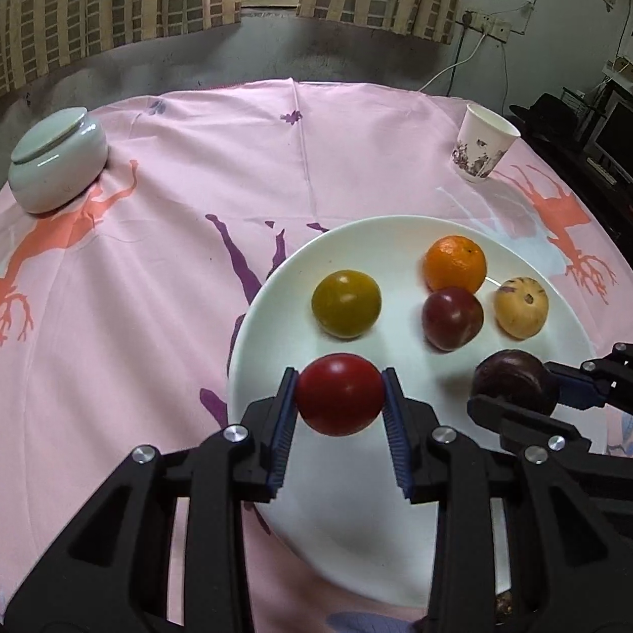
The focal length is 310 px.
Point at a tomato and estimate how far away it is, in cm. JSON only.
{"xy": [339, 391], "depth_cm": 10.3}
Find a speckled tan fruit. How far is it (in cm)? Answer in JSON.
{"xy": [522, 302], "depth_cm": 19.5}
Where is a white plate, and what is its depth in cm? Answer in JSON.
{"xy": [342, 513], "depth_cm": 13.2}
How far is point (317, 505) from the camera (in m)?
0.130
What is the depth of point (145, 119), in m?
0.330
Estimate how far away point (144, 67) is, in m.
0.601
